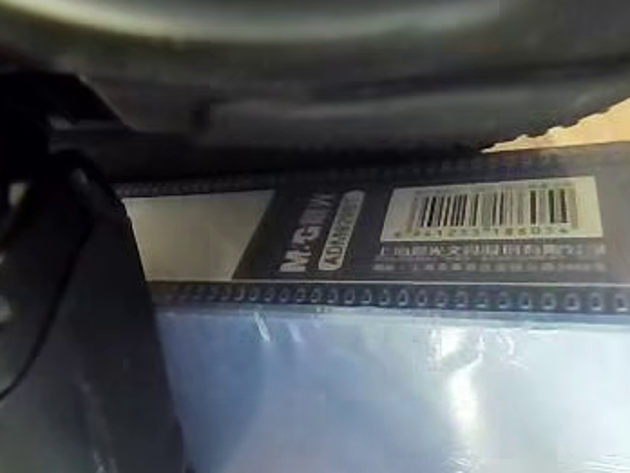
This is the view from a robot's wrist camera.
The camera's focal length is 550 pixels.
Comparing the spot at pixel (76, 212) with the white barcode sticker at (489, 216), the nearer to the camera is the spot at pixel (76, 212).
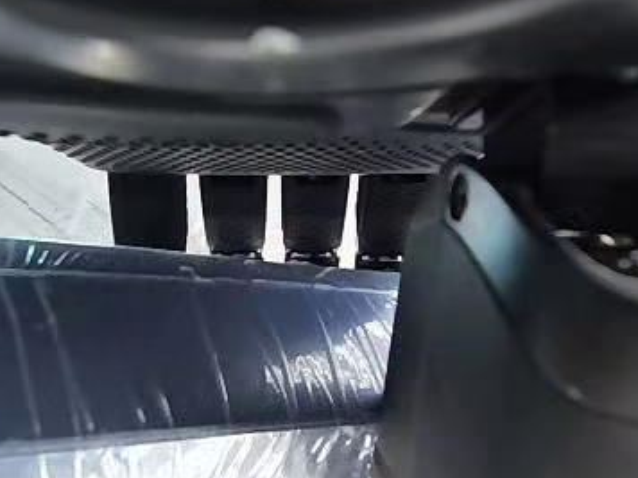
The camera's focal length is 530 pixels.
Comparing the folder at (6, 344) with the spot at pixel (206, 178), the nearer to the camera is the folder at (6, 344).
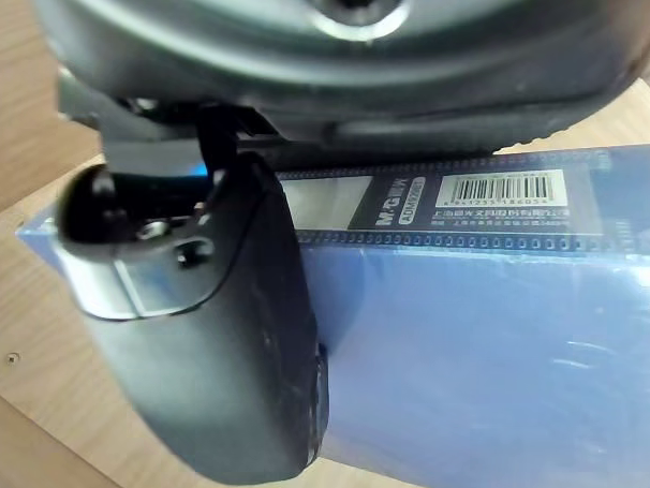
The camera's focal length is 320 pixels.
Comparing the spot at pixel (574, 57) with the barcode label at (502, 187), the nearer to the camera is the spot at pixel (574, 57).
